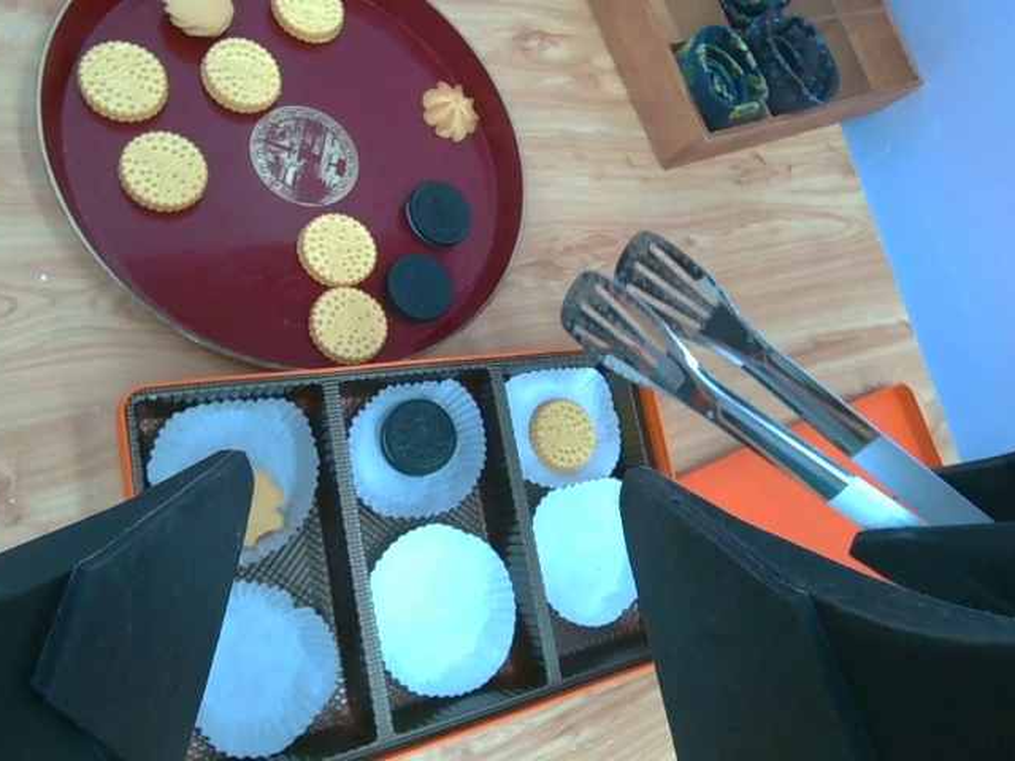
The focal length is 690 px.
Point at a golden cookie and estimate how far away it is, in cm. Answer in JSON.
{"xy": [122, 75], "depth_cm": 39.3}
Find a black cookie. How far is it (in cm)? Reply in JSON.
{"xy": [416, 427], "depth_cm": 41.7}
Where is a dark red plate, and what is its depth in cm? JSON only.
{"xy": [337, 151], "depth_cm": 45.1}
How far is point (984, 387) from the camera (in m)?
0.70
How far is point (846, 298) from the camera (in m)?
0.64
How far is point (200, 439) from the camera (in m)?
0.36
